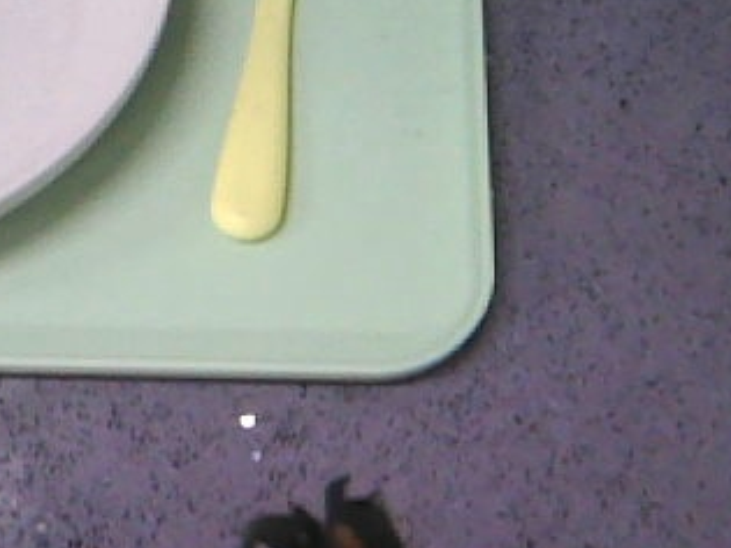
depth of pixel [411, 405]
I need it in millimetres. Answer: 320
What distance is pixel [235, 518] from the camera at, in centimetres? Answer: 30
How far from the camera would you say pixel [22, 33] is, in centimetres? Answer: 38
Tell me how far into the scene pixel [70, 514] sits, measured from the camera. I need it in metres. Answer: 0.30
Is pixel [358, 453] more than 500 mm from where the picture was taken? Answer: No.
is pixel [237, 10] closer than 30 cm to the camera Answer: No.
